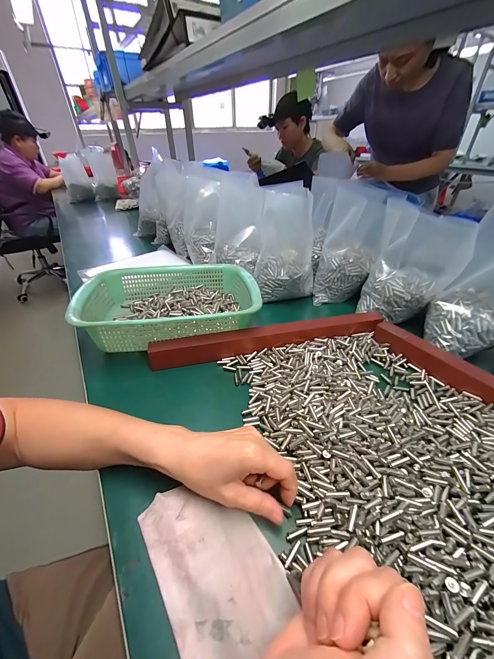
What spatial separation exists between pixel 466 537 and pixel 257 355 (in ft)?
0.967

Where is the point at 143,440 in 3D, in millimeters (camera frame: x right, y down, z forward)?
(-98, 106, 246)

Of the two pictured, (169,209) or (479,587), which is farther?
(169,209)

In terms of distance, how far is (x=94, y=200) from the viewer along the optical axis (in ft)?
4.655

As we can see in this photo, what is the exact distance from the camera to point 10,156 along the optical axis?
160.5 centimetres

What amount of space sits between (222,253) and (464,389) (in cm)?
49.8

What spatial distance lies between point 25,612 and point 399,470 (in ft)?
1.481

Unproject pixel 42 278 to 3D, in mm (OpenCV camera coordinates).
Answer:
(-1699, -421, 2147)

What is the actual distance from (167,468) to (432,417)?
0.320m

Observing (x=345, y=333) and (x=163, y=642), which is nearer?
(x=163, y=642)

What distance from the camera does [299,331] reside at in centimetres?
42.8

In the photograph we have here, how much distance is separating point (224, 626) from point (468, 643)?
0.164m

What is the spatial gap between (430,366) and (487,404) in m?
0.078

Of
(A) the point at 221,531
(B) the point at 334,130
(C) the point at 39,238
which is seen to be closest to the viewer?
(A) the point at 221,531

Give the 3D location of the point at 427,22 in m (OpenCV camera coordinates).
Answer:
(0.394, -0.666, 0.561)

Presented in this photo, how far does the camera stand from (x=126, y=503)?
250 millimetres

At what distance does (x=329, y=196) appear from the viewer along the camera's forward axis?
1.812 ft

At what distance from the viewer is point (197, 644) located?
0.179 m

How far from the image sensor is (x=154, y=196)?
0.843 meters

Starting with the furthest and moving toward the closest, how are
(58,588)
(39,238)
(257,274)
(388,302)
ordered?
(39,238) → (257,274) → (388,302) → (58,588)

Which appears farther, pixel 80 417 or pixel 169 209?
pixel 169 209

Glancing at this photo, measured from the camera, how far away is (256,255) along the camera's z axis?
0.613 metres

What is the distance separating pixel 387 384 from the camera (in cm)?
37.4
